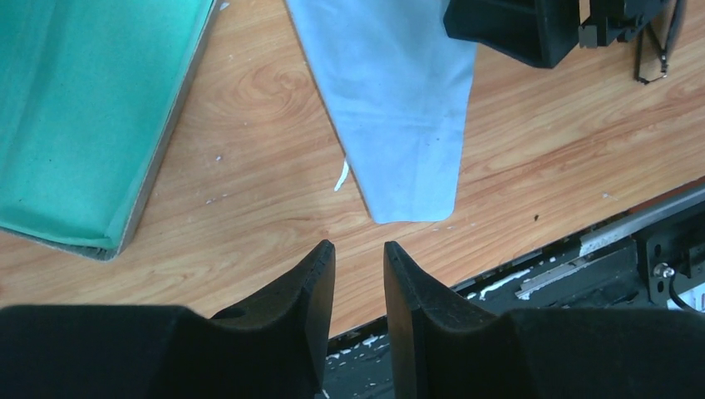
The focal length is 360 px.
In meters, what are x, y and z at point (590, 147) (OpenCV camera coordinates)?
(0.167, -0.040, 0.256)

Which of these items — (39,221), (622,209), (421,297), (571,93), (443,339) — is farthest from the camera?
(622,209)

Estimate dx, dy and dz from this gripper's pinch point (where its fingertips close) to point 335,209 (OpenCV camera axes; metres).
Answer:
(-0.014, -0.015, 0.075)

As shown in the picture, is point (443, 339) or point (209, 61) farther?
point (209, 61)

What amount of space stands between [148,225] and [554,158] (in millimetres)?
265

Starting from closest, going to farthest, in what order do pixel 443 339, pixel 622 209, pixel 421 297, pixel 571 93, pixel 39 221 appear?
pixel 443 339, pixel 421 297, pixel 39 221, pixel 571 93, pixel 622 209

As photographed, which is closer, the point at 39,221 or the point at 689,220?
the point at 39,221

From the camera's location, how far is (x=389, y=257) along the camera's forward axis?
123 millimetres

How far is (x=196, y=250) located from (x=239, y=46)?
0.12m

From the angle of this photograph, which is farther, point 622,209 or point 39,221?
point 622,209

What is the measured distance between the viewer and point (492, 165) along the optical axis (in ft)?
0.79

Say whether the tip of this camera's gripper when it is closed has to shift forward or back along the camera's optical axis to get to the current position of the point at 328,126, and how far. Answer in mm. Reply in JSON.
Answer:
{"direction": "forward", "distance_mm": 63}

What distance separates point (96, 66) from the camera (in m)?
0.18

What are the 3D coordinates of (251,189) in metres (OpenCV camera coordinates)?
(-0.063, -0.008, 0.211)

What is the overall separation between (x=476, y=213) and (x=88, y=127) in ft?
0.77

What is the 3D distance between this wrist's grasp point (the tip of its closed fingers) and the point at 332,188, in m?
0.08

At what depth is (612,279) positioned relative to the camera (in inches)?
11.53

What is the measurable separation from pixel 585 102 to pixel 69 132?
1.029 ft

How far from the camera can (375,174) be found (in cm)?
22.4

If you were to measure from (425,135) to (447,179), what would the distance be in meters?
0.03

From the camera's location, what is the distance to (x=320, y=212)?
223 mm

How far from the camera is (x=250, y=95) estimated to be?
0.20 metres

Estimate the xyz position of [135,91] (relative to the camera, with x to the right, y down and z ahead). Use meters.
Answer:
(-0.115, -0.058, 0.183)

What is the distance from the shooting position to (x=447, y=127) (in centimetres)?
22.7

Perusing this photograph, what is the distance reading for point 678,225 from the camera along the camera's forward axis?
0.932ft

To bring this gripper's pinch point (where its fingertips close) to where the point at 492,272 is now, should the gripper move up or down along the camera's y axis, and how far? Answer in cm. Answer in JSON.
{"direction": "down", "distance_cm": 3.3}

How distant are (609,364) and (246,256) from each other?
0.21 m
